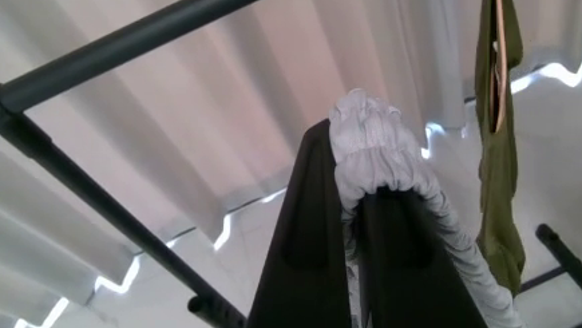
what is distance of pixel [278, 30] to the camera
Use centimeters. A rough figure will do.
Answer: The depth is 118 cm.
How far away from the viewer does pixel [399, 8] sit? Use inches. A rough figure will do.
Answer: Around 47 in.
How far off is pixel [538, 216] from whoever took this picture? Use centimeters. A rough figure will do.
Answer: Close to 127 cm.
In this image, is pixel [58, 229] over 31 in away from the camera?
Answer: yes
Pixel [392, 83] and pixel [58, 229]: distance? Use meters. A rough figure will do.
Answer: 1.18 m
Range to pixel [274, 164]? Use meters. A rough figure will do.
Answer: Depth: 1.56 m.
